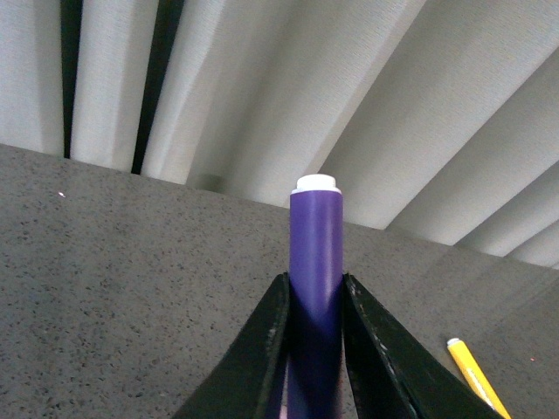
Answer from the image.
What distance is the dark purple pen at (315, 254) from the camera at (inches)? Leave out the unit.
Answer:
4
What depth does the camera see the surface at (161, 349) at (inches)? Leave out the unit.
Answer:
9
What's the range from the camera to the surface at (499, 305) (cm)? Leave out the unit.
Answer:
46
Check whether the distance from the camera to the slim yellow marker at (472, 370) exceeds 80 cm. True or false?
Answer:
false
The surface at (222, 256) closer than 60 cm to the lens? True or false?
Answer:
true
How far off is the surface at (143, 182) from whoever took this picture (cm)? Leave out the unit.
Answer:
33
